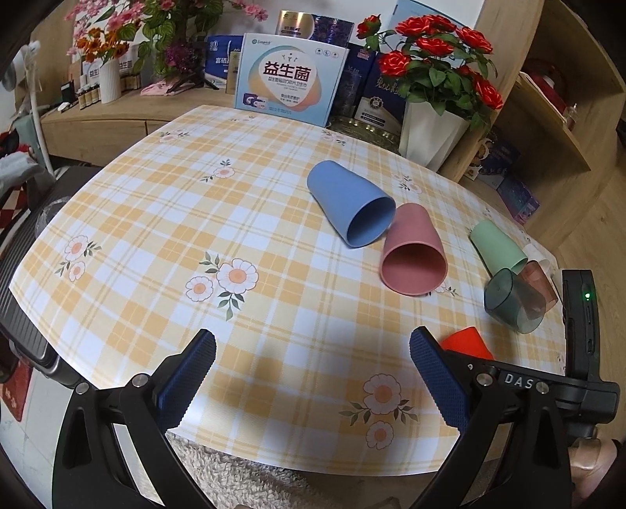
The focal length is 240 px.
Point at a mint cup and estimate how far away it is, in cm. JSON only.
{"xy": [496, 248], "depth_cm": 30.1}
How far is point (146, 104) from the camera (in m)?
0.537
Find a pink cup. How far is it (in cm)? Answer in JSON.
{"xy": [414, 264], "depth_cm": 26.8}
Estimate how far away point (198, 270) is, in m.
0.212
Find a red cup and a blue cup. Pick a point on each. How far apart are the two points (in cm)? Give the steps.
Red cup: at (466, 342), depth ≈ 18.3 cm
Blue cup: at (355, 205), depth ≈ 23.1 cm
Difference in the image plane ≈ 16.5 cm
Depth difference = 23.1 − 18.3 = 4.8 cm
Distance = √(difference in the image plane² + depth difference²) = √(16.5² + 4.8²) = 17.2 cm
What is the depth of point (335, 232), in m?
0.287
